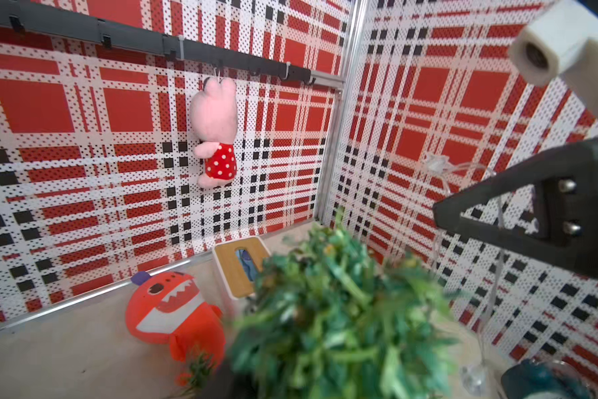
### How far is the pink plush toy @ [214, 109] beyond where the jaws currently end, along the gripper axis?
Approximately 379 mm

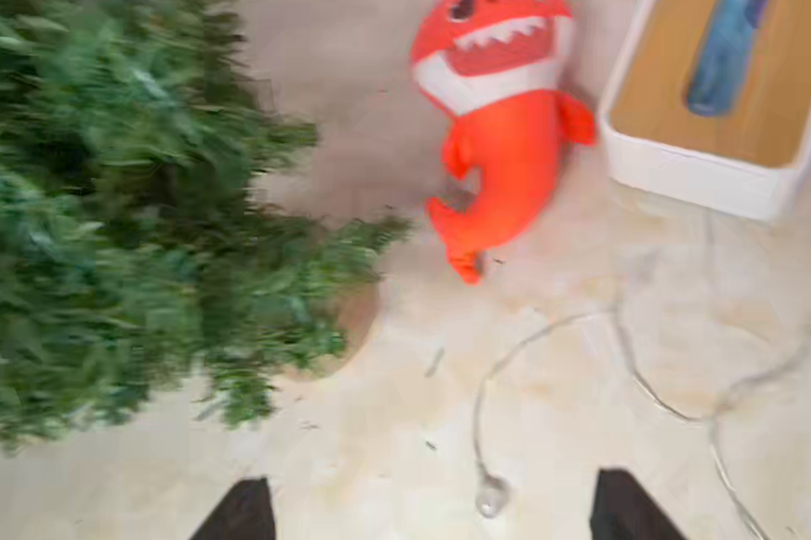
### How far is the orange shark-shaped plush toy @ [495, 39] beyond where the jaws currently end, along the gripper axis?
Approximately 350 mm

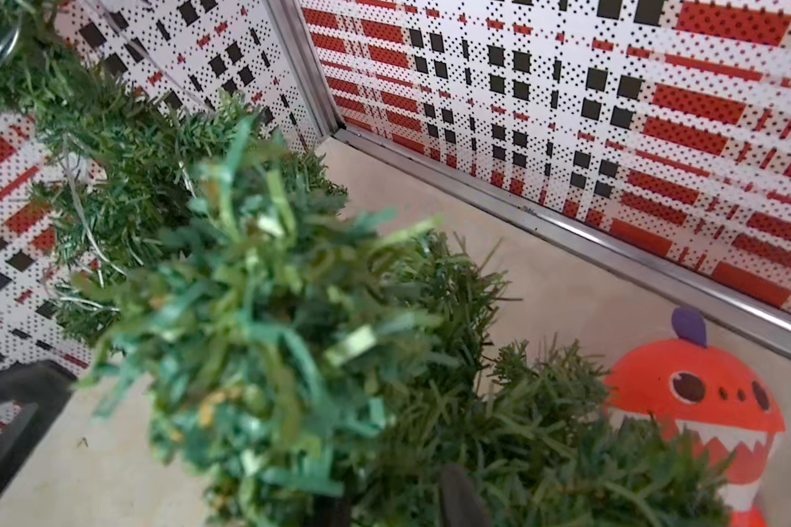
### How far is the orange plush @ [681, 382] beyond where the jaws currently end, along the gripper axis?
Approximately 183 mm

